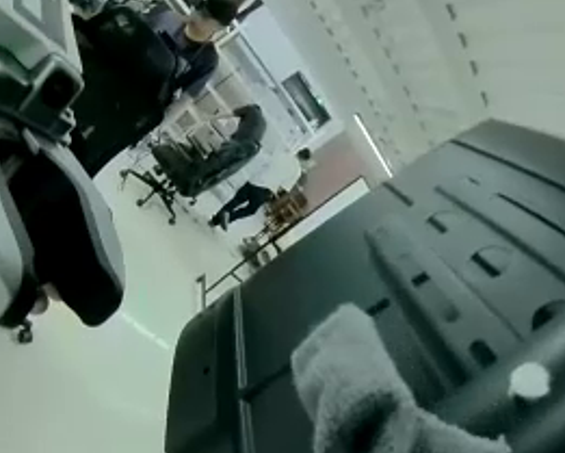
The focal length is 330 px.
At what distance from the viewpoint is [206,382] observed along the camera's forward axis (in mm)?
398

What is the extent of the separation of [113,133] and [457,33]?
242.5 centimetres

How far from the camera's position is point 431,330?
0.586 feet

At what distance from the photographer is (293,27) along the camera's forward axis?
188.17 inches

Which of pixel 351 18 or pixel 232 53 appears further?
pixel 232 53

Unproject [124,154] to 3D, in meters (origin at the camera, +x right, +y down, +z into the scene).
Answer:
(-1.662, -0.778, 3.495)

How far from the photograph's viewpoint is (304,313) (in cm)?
42.1

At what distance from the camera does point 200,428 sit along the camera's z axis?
342mm

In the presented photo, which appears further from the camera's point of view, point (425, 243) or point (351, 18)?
point (351, 18)

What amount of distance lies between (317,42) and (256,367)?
5.363 metres

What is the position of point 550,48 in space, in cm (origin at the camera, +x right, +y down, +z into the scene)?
(142.8, -111.8, 142.7)

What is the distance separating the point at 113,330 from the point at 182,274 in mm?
1099

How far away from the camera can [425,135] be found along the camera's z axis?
394.0 centimetres

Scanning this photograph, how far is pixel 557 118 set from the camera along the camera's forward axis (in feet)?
5.462

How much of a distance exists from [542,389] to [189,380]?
1.452 ft

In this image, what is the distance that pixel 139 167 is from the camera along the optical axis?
3502 millimetres

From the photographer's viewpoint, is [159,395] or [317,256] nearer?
[317,256]
